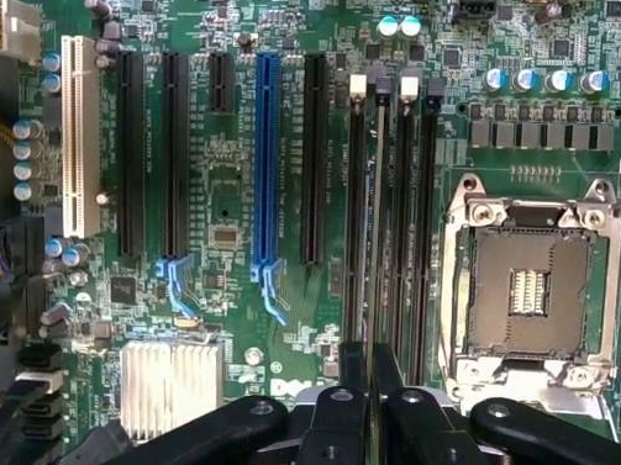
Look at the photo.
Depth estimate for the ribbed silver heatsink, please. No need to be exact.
22 cm
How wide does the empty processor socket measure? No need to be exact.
5 cm
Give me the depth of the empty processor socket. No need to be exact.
21 cm
